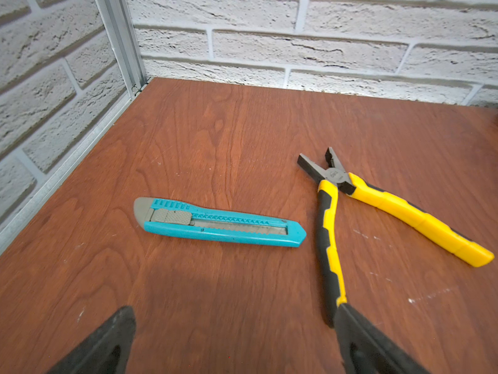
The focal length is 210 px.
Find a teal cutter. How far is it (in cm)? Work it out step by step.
Location: (176, 218)
Edge pixels: (134, 212), (303, 239)
Size in the image = √((303 - 134)² + (239 - 212)²) = 171 px
True size ≈ 15.6 cm
Depth = focal length · true size / size in the image = 210 · 15.6 / 171 = 19.2 cm
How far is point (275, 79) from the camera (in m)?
0.398
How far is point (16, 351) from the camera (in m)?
0.142
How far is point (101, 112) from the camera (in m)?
0.357
